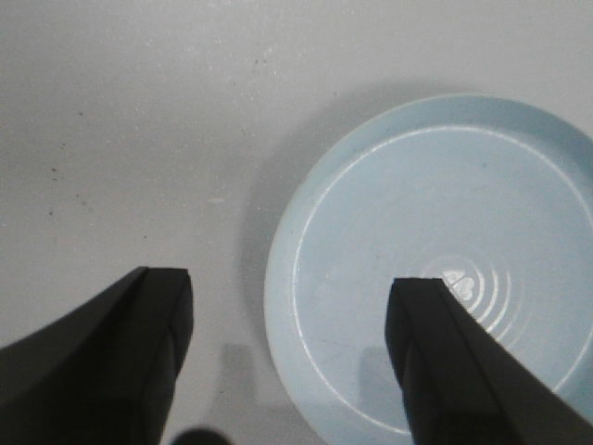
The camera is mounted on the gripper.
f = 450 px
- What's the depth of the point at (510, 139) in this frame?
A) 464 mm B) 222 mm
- B
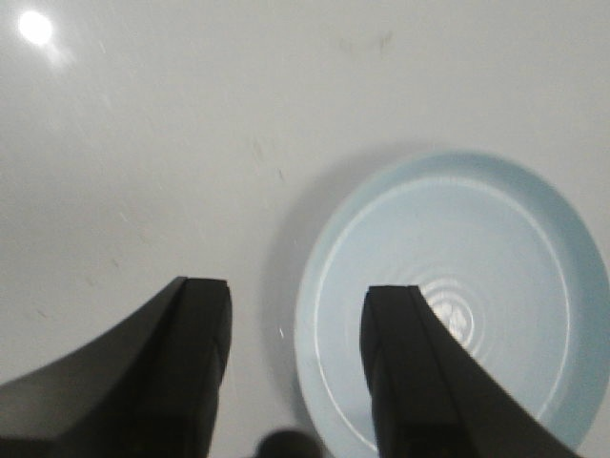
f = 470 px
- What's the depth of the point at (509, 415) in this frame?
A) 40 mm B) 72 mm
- B
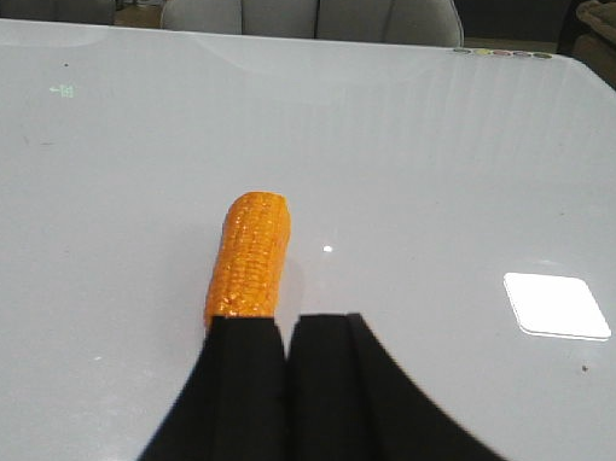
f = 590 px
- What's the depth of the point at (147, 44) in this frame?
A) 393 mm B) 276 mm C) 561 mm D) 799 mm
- D
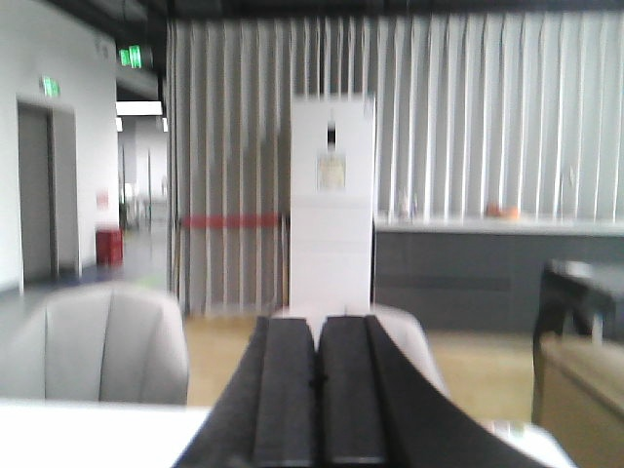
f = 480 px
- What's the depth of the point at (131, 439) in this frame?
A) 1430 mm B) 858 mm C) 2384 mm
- B
